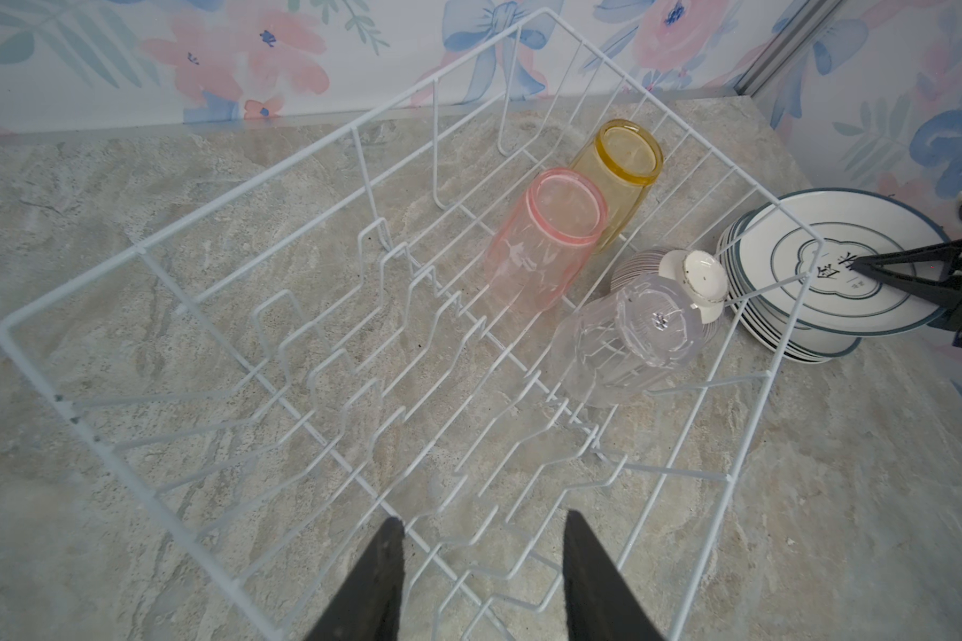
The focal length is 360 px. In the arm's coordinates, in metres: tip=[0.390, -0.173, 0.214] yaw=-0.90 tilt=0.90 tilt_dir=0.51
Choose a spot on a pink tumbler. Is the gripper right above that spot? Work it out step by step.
Pink tumbler: at (544, 241)
Spot straight below the gripper: (419, 513)
Gap right in the image ≈ 0.071 m
Gap up in the image ≈ 0.165 m
Image right, in the arm's axes = (cos(yaw), sin(yaw)) = (cos(-0.90), sin(-0.90)) = (0.622, -0.783)
Image up, in the arm's axes = (-sin(yaw), cos(yaw)) = (0.783, 0.622)
Move = gap right × image right + gap up × image up = 0.071 × (0.622, -0.783) + 0.165 × (0.783, 0.622) = (0.173, 0.047) m
New position = tip + move = (0.390, -0.173) + (0.173, 0.047) = (0.563, -0.126) m
Distance to move = √(0.173² + 0.047²) = 0.179 m
Lined up (within 0.02 m)? 0.179 ≥ 0.02, so no
